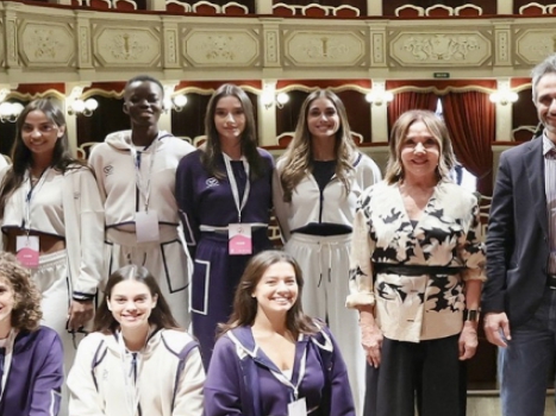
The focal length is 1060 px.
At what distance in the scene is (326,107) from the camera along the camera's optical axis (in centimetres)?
451

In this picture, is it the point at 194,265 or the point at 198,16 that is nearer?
the point at 194,265

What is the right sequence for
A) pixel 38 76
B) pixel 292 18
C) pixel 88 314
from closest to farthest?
pixel 88 314, pixel 38 76, pixel 292 18

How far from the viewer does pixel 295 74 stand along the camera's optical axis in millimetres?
16796

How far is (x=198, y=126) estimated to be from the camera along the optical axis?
17.3 meters

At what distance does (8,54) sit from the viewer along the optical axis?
43.7ft

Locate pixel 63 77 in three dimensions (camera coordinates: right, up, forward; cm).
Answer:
(-282, 172, 1459)

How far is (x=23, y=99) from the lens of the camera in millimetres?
14715

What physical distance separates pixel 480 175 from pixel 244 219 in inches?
546

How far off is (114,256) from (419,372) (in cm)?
174

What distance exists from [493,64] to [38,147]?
1318cm

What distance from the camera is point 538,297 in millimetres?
3595

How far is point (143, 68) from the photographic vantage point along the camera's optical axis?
15.7m

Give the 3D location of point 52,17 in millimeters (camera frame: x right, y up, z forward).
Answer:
(-2897, 2474, 14324)

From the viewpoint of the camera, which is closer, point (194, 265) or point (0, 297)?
point (0, 297)

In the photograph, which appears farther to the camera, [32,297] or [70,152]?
[70,152]

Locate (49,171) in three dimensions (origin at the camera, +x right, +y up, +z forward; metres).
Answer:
(-0.96, 0.15, 4.63)

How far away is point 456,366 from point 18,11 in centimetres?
1104

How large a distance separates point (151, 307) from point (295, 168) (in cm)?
98

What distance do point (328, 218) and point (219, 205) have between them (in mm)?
468

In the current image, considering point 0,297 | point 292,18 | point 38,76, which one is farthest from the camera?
point 292,18

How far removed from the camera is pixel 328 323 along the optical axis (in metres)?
4.71

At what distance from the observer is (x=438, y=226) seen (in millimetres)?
3496
